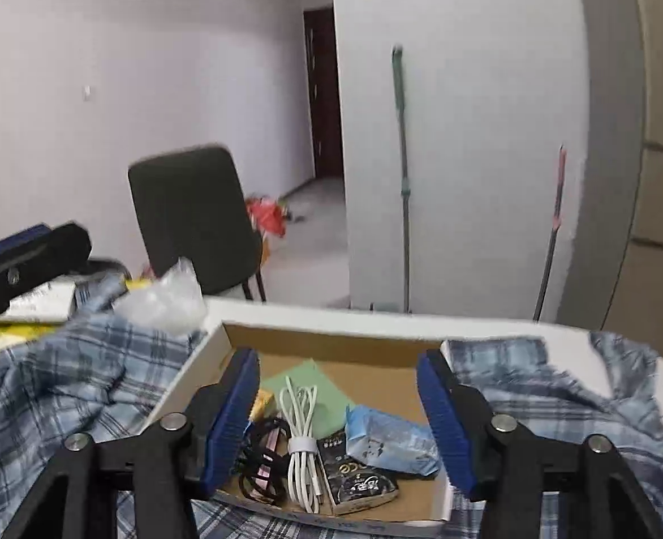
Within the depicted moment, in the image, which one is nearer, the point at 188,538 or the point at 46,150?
the point at 188,538

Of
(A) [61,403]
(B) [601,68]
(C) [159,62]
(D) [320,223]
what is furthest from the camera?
(D) [320,223]

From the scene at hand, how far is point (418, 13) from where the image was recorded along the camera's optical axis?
972mm

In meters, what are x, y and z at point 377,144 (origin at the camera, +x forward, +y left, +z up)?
(1.254, -0.172, 0.475)

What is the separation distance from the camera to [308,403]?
0.933 feet

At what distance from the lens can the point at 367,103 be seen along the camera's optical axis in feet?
3.924

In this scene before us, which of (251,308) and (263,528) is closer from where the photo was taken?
(263,528)

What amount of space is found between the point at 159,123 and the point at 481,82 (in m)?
1.824

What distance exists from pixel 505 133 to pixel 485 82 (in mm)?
198

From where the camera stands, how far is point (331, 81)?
359.3cm

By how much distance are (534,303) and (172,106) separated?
233.7cm

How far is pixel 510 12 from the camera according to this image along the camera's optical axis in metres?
0.849

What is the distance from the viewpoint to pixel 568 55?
83.8 cm

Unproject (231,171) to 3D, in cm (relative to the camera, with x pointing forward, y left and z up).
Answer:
(102.9, 31.5, 30.7)

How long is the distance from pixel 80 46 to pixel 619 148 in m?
2.303

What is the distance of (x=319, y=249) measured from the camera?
251.3 cm

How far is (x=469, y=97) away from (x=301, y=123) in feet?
9.743

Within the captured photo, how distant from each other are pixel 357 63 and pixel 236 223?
740mm

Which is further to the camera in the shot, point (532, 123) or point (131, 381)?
point (532, 123)

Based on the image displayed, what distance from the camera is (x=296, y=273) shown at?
7.308ft

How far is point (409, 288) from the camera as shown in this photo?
1.477 meters

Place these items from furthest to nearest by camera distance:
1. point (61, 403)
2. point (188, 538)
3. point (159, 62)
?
point (159, 62) > point (61, 403) > point (188, 538)

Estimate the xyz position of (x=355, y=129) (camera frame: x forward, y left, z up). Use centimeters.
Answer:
(125.6, -9.1, 53.3)
